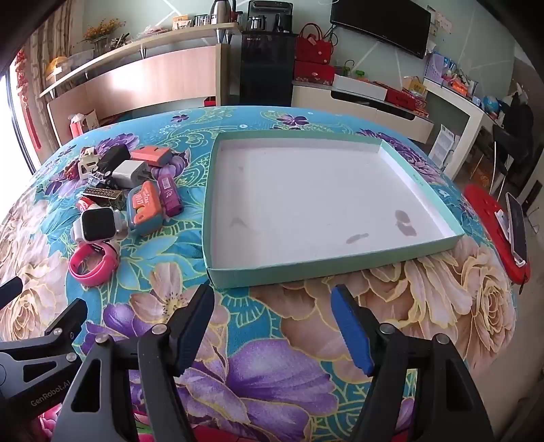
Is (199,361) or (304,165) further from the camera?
(304,165)

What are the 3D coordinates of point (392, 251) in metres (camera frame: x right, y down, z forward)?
(0.107, 0.016, 0.160)

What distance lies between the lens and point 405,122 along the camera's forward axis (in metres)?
1.255

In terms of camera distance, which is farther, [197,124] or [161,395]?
[197,124]

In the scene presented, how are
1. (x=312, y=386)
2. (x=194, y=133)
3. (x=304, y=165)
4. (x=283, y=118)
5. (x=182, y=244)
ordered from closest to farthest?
(x=312, y=386) → (x=182, y=244) → (x=304, y=165) → (x=194, y=133) → (x=283, y=118)

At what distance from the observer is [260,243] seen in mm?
190

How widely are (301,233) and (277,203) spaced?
0.046 meters

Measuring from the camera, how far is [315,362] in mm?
126

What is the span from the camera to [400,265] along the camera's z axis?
18.1 cm

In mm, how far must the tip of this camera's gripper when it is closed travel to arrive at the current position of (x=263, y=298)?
33

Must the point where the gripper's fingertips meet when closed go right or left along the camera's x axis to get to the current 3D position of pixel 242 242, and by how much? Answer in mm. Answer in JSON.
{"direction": "left", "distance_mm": 27}

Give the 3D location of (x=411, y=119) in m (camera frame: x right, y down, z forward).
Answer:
(1.162, -0.949, 1.244)

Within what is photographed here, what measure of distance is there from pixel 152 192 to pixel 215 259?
11.0 centimetres

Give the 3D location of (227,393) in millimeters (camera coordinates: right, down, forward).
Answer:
(-29, 107, 107)

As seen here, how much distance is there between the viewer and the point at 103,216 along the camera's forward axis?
0.156 meters

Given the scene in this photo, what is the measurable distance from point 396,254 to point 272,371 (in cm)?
14.3

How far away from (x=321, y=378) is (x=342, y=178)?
239 mm

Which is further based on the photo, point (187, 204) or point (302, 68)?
point (302, 68)

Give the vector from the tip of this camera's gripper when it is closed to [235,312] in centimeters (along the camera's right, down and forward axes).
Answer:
(-2.8, 2.3, 2.0)

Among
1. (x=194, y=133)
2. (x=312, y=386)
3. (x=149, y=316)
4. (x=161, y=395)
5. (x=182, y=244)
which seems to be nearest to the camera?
(x=161, y=395)

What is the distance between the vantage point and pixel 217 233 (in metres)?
0.194

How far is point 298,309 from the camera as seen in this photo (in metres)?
0.153

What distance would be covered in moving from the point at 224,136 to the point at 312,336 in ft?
0.927

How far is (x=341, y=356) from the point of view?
0.421 feet

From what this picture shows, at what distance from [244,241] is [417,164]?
0.384m

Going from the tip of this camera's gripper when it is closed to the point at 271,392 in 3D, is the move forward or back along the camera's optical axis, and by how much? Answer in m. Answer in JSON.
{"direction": "back", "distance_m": 0.019}

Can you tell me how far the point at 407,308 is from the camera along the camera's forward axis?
15.1cm
